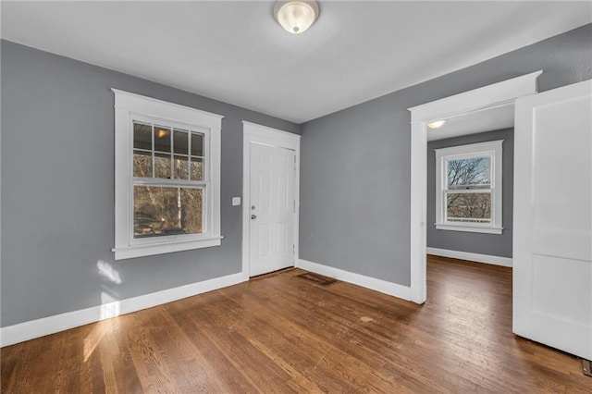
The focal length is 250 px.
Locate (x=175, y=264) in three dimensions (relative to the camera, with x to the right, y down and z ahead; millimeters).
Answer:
(-1490, 839, 3131)

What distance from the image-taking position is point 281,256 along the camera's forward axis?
4.40 meters

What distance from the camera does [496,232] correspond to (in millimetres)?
4832

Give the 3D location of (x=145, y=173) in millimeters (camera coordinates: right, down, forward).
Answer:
(-1738, -273, 2934)

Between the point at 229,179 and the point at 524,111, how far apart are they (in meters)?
3.30

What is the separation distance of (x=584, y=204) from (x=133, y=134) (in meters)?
4.21

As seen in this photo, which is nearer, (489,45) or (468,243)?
(489,45)

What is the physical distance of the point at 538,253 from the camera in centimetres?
215

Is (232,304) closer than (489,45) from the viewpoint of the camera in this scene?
No

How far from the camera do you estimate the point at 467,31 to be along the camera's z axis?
6.90 feet

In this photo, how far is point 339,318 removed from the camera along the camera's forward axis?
263 centimetres

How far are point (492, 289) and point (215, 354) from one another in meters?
3.61

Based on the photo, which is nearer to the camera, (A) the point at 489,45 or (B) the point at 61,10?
(B) the point at 61,10

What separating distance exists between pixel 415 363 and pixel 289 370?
0.94 meters

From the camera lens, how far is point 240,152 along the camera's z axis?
373cm

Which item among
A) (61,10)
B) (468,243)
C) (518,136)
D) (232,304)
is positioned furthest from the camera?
(468,243)

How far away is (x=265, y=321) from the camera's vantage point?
8.46 feet

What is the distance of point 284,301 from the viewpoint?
3.08 meters

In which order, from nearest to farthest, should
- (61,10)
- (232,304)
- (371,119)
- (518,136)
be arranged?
1. (61,10)
2. (518,136)
3. (232,304)
4. (371,119)

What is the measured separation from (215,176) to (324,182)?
1744 mm

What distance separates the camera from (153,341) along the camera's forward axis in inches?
87.1

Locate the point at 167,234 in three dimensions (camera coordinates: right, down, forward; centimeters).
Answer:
(-159, 46, 314)

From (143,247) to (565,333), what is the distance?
13.1 ft
